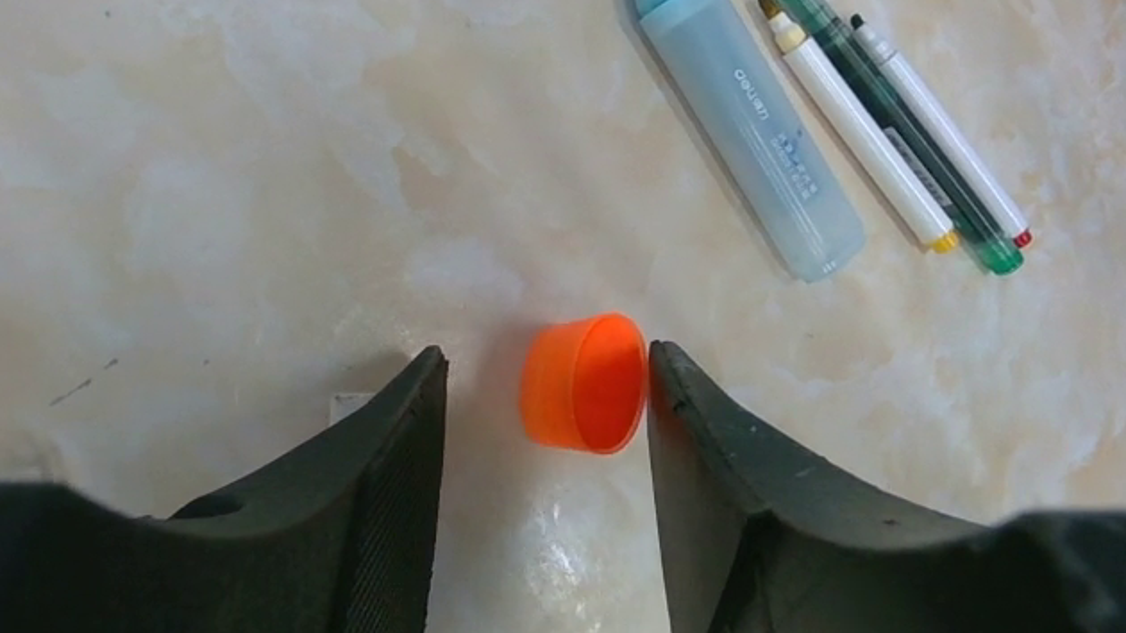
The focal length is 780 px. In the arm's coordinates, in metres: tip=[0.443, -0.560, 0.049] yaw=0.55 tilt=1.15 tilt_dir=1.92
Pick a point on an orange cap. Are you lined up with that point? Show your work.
Orange cap: pixel (585, 367)
Going straight down, the gripper lands at: (544, 363)
Error right in the picture: about 0.005 m
Error up in the picture: about -0.001 m
Picture right, in the arm's axes = (cos(yaw), sin(yaw)) = (cos(0.55), sin(0.55)) = (0.853, 0.523)
Picture up, in the arm's axes = (-sin(yaw), cos(yaw)) = (-0.523, 0.853)
Move = error right * picture right + error up * picture up = 0.005 * (0.853, 0.523) + (-0.001) * (-0.523, 0.853) = (0.005, 0.002) m
Target = tip + move = (0.443, -0.560) + (0.005, 0.002) = (0.448, -0.558) m
Distance to move = sqrt(0.005^2 + 0.002^2) = 0.005 m
Lined up (within 0.02 m)? 0.005 < 0.02, so yes
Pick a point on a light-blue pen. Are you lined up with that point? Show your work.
Light-blue pen: pixel (689, 20)
Going straight down, the gripper lands at: (544, 363)
Error right in the picture: about 0.037 m
Error up in the picture: about 0.083 m
Picture right, in the arm's axes = (cos(yaw), sin(yaw)) = (cos(0.55), sin(0.55)) = (0.853, 0.523)
Picture up, in the arm's axes = (-sin(yaw), cos(yaw)) = (-0.523, 0.853)
Move = error right * picture right + error up * picture up = 0.037 * (0.853, 0.523) + 0.083 * (-0.523, 0.853) = (-0.012, 0.090) m
Target = tip + move = (0.443, -0.560) + (-0.012, 0.090) = (0.431, -0.470) m
Distance to move = sqrt((-0.012)^2 + 0.090^2) = 0.091 m
Lined up (within 0.02 m)? 0.091 >= 0.02, so no
